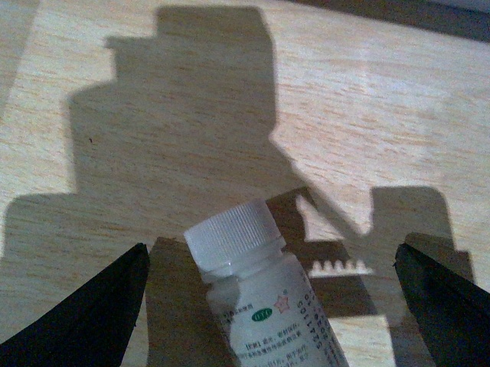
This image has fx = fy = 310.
Measured sideways from the fingers, the position of the bottle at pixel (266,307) is 0.003 m to the left.
